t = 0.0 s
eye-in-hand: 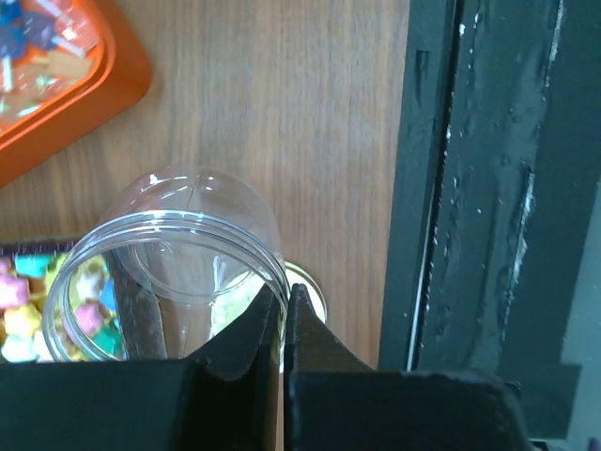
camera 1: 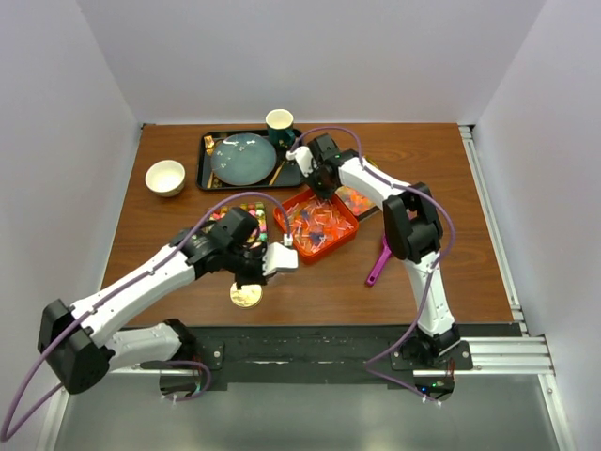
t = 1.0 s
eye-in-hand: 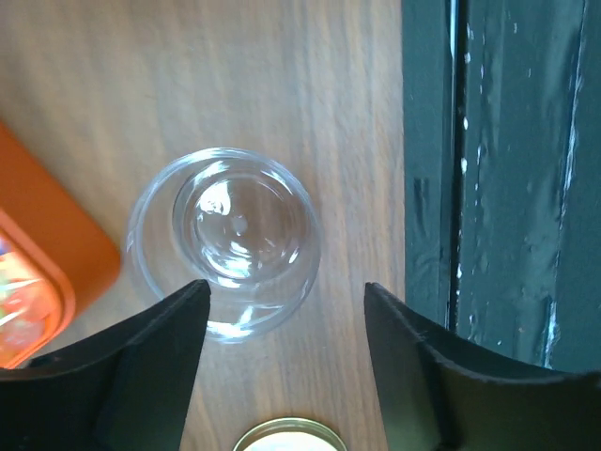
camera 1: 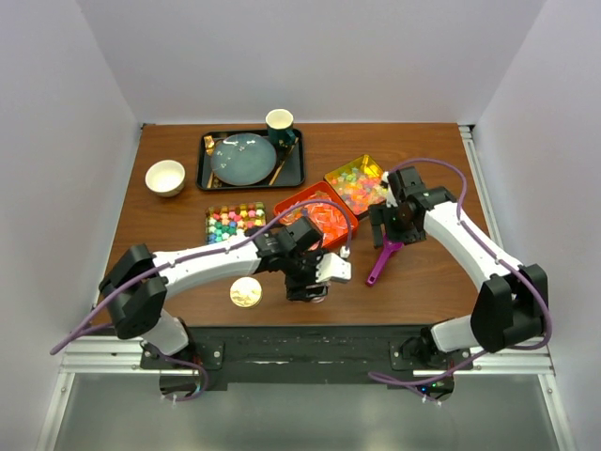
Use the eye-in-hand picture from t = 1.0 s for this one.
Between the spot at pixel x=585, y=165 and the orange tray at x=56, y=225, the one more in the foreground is the orange tray at x=56, y=225.
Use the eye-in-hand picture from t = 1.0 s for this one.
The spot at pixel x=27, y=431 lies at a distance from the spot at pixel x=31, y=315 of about 20.2 cm.
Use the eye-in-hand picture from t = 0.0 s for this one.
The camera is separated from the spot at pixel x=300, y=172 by 25.5 cm.
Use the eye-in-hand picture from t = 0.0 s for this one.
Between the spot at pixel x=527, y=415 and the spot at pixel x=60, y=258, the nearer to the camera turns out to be the spot at pixel x=60, y=258.
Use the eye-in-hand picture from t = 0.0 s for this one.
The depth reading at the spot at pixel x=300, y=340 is 8.6 cm.
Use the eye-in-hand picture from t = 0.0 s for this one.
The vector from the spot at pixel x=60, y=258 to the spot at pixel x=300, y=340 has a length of 23.3 cm.
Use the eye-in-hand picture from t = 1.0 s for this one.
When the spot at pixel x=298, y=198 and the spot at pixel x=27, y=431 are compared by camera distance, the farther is the spot at pixel x=298, y=198.
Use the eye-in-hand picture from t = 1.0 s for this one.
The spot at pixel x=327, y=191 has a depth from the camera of 21.5 cm.
